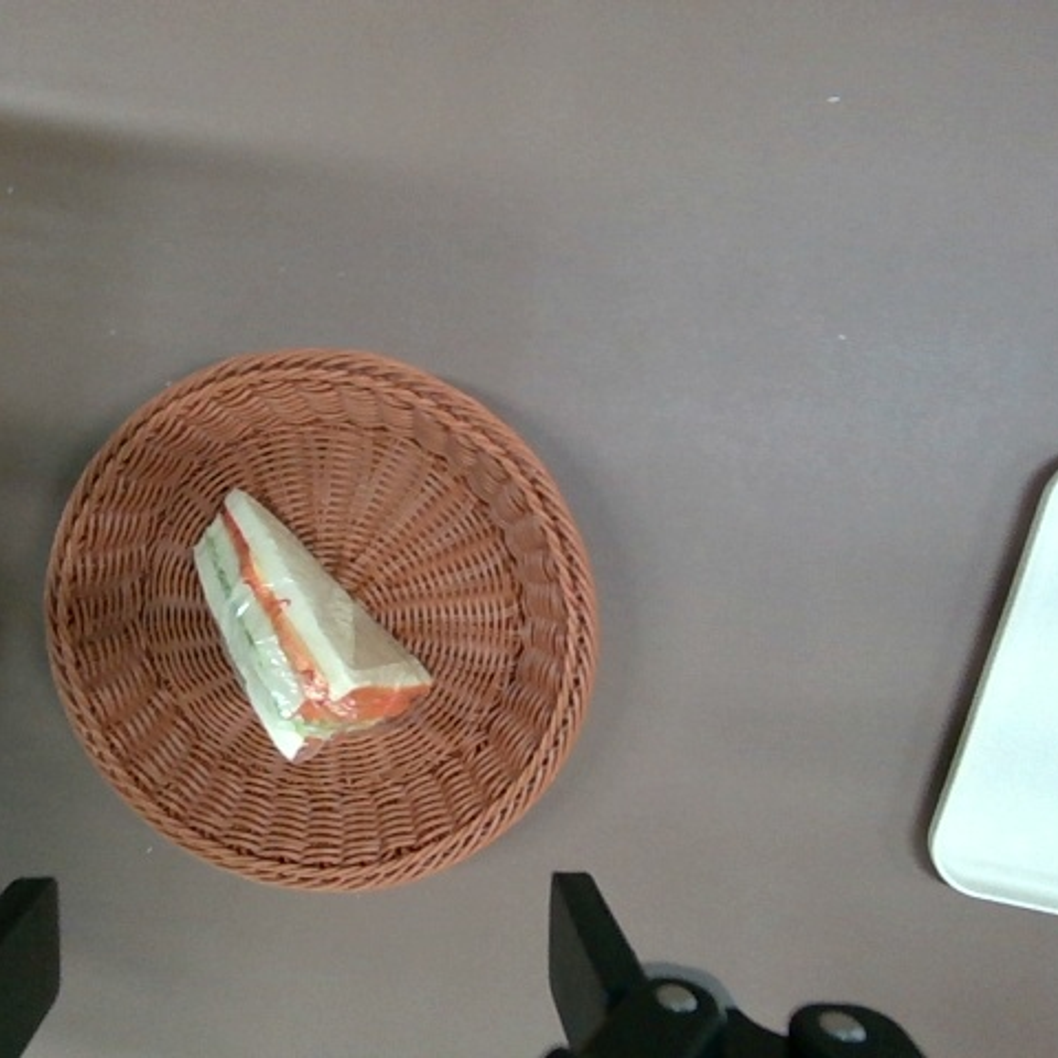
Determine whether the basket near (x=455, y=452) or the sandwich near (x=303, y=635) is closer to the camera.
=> The sandwich.
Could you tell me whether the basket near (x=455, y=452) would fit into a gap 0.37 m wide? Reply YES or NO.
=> YES.
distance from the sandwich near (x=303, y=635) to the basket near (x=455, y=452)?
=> 12.9 cm.
